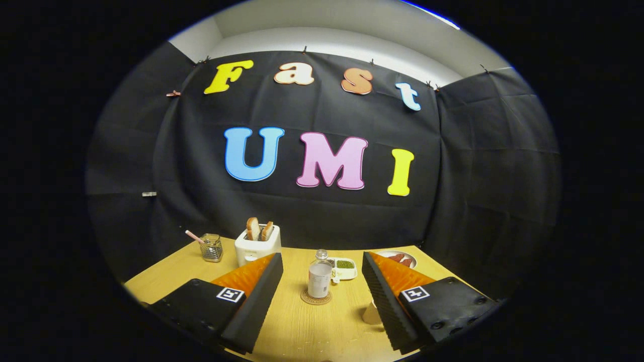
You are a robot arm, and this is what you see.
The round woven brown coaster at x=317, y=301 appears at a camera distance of 14.3 inches.
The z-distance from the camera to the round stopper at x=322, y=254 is 14.8 inches.
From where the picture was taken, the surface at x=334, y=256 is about 26.6 inches away.
